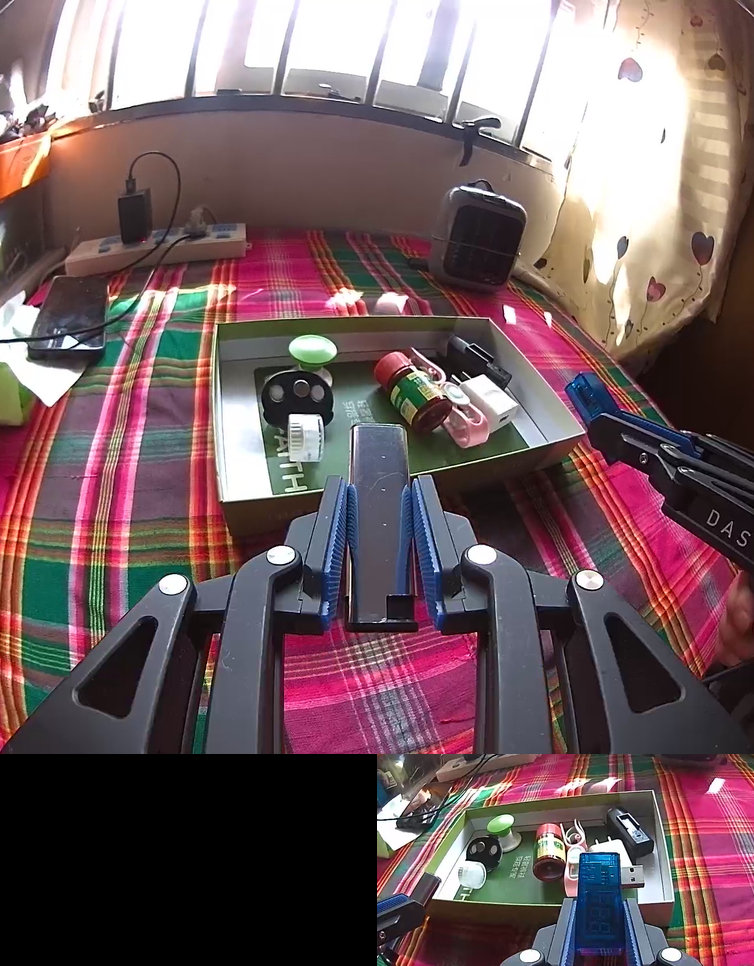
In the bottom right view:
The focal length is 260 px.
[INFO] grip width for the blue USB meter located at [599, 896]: 23 millimeters
